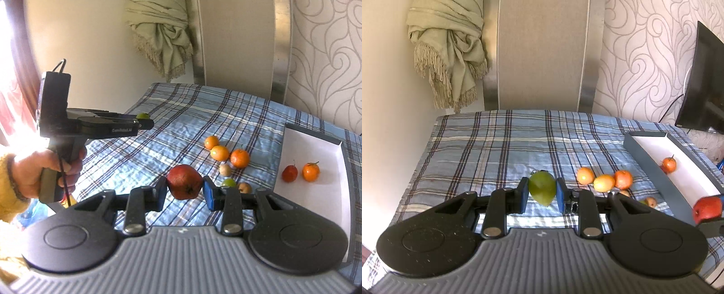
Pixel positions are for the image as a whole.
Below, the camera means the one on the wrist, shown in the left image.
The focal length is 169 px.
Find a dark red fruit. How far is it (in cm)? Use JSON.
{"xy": [184, 184], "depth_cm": 13.0}
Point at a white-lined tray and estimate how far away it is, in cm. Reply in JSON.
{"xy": [314, 192], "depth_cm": 23.4}
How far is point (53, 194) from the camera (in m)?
0.16
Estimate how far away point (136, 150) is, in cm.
39.3
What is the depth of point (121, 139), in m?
0.43
